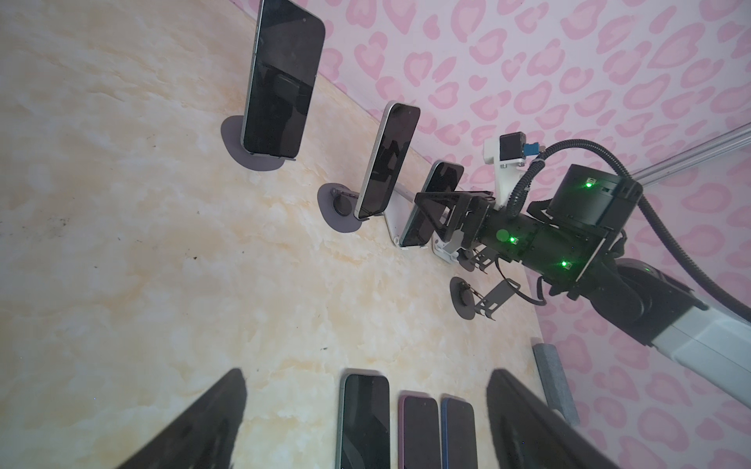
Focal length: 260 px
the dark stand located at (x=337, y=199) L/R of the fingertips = Left
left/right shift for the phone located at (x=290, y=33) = Left by 77 mm
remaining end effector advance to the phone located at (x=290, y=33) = 262 mm
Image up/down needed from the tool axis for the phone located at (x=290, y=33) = Up
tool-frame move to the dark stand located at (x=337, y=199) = Left by 46 mm, down by 55 mm and forward by 334 mm
